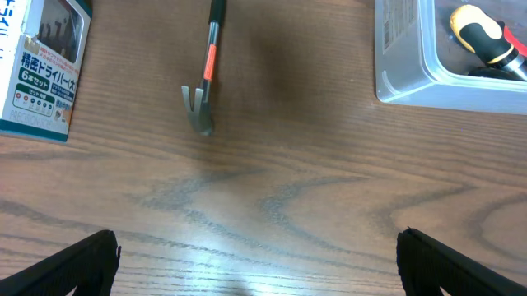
Does moving the black rounded tool handle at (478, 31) to the image centre require increasing its x-coordinate?
Answer: no
Hand placement for shoving the black rounded tool handle away from the gripper: right or left side of it, from the camera's view?
Answer: left
